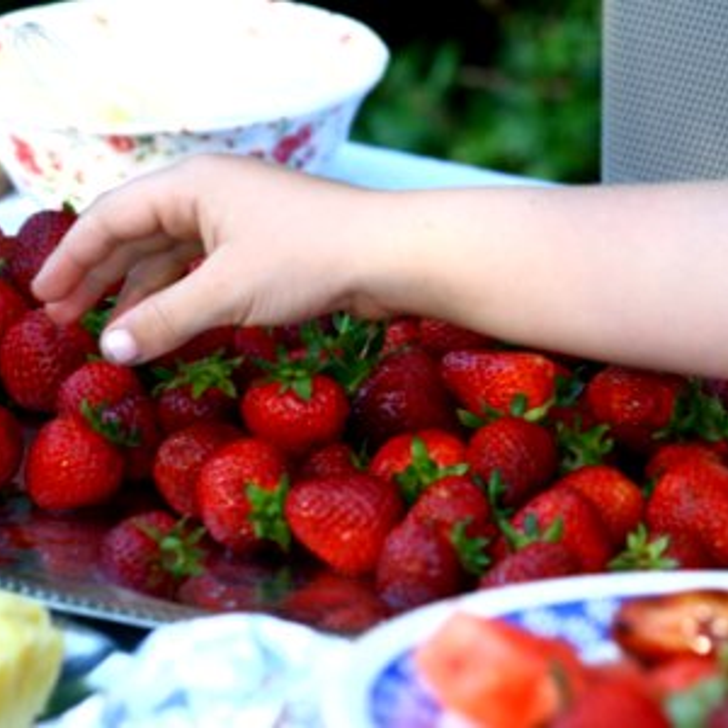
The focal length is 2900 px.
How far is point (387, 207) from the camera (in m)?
0.94
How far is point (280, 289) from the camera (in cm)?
94.2
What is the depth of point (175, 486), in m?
0.94
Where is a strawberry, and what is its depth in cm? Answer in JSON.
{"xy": [498, 379], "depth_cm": 96.0}
